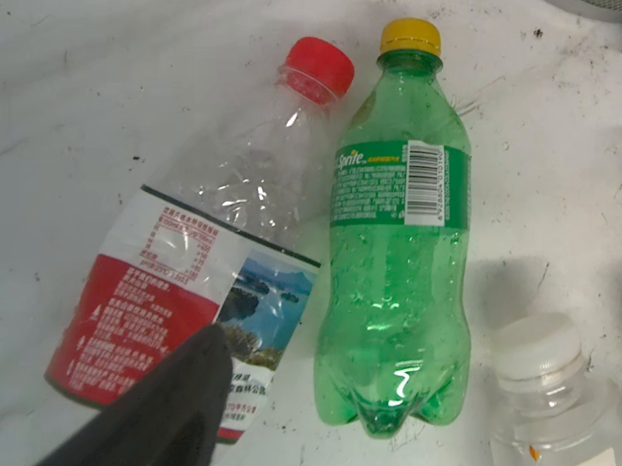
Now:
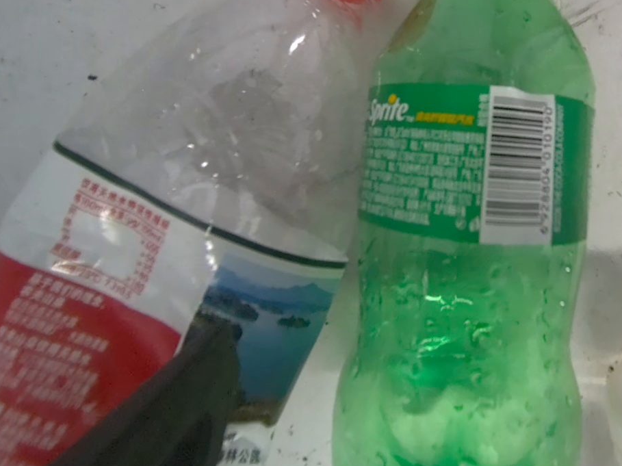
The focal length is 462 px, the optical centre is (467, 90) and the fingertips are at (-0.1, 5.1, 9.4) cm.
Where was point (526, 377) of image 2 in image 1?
[434, 309]
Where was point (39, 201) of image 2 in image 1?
[133, 223]
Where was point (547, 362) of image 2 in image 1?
[448, 303]
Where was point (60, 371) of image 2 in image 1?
[147, 325]
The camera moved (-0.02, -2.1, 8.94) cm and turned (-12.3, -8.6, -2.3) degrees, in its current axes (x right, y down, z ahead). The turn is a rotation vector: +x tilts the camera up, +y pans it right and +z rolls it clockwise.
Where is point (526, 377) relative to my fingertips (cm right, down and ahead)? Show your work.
In image 1: (434, 309)
Lens distortion: small
With the camera's turn undone = (434, 309) rotated by (12.3, 8.6, 2.3) degrees = (497, 197)
Shift in y = 197 - 377 = -180 px
Pixels from centre = 197 - 90 = 107 px
Depth = (focal length * move down - pixels from centre * move ahead) / shift = (462 * (-2.1) - 107 * 8.94) / (-180) = (-970.2 - 956.58) / (-180) = -1926.78 / (-180) = 10.7 cm
Right of the camera: about 1.4 cm
Down from the camera: about 6.2 cm
Offset = (right, down, depth) - fingertips = (1.4, 6.2, 10.7) - (-0.1, 5.1, 9.4) = (1.5, 1.1, 1.3) cm
Would closing now pinch that exact spot? maybe
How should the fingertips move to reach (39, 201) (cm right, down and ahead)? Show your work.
In image 1: (133, 223)
Lens distortion: small
With the camera's turn undone = (133, 223) rotated by (12.3, 8.6, 2.3) degrees = (235, 103)
Shift in x = 235 - 39 = 196 px
Pixels from centre = 235 - 467 = -232 px
Depth = (focal length * move right - pixels from centre * move ahead) / shift = (462 * (-0.02) - (-232) * 8.94) / 196 = (-9.24 - (-2074.08)) / 196 = 2064.84 / 196 = 10.5 cm
Right of the camera = (x - centre x) * depth / focal length = (39 - 467) * 10.5 / 462 = -9.7 cm
Down from the camera = (y - centre y) * depth / focal length = (201 - 90) * 10.5 / 462 = 2.5 cm
Offset = (right, down, depth) - fingertips = (-9.7, 2.5, 10.5) - (-0.1, 5.1, 9.4) = (-9.6, -2.6, 1.1) cm
Would closing now pinch that exact spot? no
